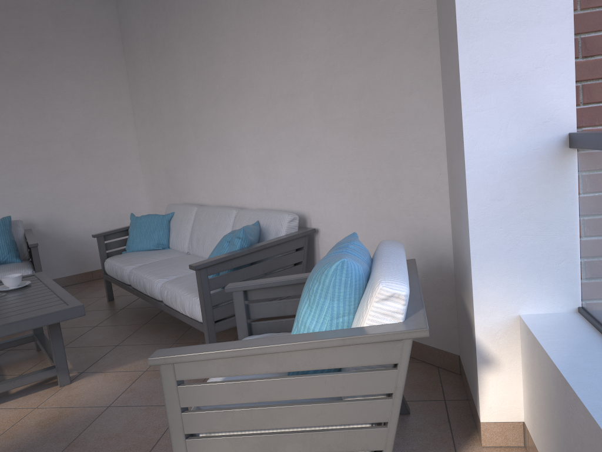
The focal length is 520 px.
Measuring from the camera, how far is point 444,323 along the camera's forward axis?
251cm

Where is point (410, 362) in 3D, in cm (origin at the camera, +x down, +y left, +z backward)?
(70, -56, -267)

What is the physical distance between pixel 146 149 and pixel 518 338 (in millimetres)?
4504

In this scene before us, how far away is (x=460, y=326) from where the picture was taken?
234 cm

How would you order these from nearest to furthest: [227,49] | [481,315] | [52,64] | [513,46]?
[513,46] → [481,315] → [227,49] → [52,64]

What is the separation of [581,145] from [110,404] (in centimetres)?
234

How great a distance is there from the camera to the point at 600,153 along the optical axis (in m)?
1.49

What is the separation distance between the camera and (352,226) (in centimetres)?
294

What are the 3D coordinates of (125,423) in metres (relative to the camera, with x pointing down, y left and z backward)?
(0.90, 0.80, -2.37)

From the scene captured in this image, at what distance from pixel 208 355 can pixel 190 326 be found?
2224mm

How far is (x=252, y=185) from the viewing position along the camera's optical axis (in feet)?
12.4

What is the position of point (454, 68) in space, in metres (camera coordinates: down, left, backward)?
(-0.55, -0.54, -1.83)

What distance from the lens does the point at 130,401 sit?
259 centimetres

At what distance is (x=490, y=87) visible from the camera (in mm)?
1695

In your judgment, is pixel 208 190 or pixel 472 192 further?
pixel 208 190

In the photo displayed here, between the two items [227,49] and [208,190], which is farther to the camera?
[208,190]

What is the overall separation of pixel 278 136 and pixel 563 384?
7.92 ft

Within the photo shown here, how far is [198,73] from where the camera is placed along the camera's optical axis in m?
4.17

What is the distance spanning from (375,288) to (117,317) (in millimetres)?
3099

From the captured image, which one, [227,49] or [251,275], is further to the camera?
[227,49]

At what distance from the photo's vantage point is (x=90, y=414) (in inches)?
98.3

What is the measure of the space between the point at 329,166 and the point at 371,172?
355 millimetres

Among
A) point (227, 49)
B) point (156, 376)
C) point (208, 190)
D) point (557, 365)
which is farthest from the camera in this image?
point (208, 190)
